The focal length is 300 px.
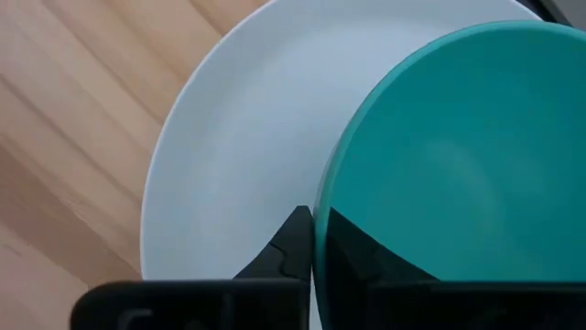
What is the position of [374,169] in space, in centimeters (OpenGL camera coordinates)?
(3.6, -0.1, -12.8)

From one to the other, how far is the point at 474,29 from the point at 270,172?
108 mm

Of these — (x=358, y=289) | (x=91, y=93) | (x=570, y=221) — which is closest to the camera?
(x=358, y=289)

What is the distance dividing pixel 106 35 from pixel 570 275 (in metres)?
0.26

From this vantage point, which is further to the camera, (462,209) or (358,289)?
(462,209)

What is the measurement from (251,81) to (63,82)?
99mm

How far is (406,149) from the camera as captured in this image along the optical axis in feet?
0.44

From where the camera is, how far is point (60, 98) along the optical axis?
15.5cm

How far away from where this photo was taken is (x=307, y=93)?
16.7 cm

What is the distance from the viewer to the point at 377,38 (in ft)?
0.56

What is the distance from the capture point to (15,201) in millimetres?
149

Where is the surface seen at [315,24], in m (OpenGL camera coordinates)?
(0.013, 0.077, -0.160)

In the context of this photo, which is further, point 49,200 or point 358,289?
point 49,200

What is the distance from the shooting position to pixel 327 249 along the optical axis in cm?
8.4

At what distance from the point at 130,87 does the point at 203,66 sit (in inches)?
2.00

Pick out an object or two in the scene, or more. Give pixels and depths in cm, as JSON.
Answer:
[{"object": "plate", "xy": [238, 137], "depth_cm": 15.7}]

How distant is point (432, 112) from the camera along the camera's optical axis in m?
0.13

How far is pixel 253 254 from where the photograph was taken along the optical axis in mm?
158
